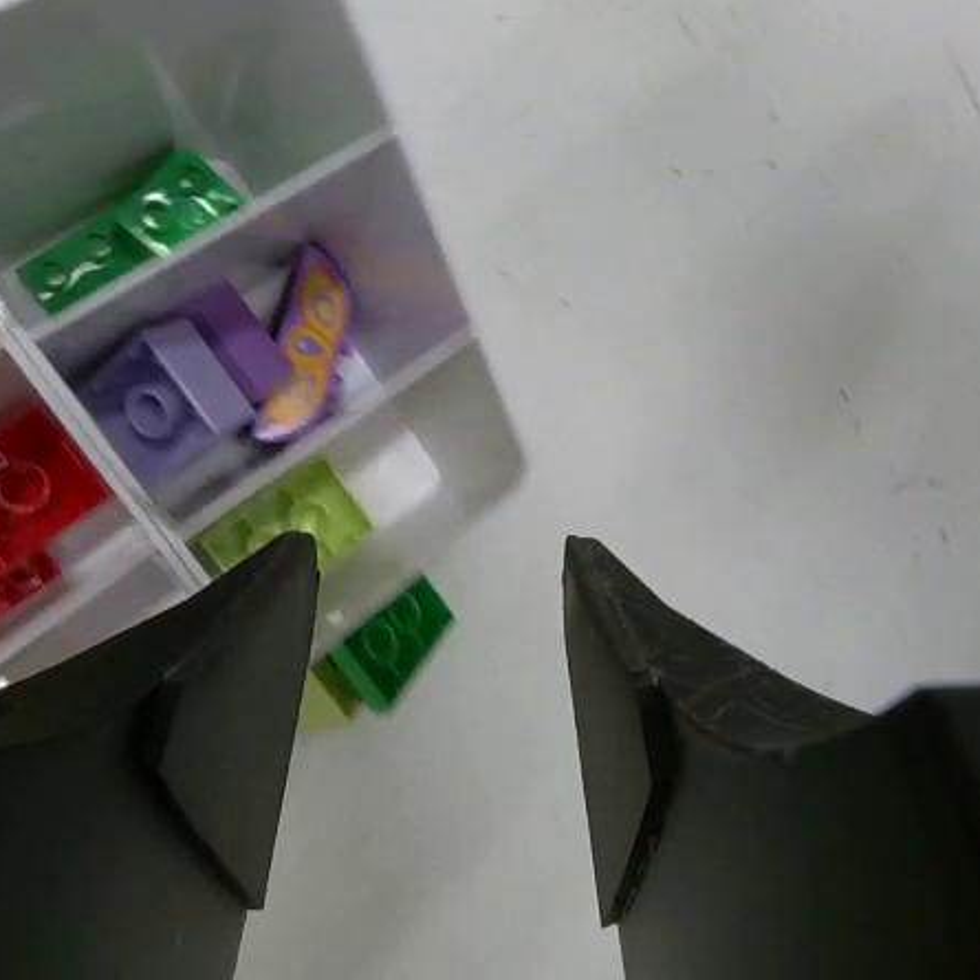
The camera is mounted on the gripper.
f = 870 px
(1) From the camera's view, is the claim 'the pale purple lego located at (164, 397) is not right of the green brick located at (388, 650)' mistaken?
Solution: no
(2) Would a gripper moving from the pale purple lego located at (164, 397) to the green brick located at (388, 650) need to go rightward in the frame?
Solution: yes
